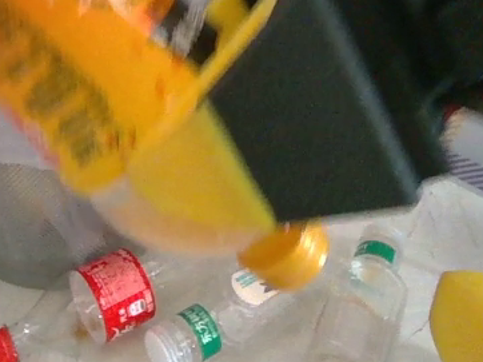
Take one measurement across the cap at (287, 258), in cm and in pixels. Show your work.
Physical span ≈ 2.7 cm
Edge pixels: (260, 275), (326, 236)
Span in pixels = √((326 - 260)² + (275 - 236)²) = 77 px
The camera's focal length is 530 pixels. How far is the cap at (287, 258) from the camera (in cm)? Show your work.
Distance from the camera = focal length × physical span / span in pixels = 530 × 2.7 / 77 = 18.6 cm
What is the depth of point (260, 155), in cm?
11.6
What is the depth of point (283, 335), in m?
0.448
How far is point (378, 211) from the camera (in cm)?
11.9
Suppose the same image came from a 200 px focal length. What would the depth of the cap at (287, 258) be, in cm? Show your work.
Distance from the camera = focal length × physical span / span in pixels = 200 × 2.7 / 77 = 7.0 cm
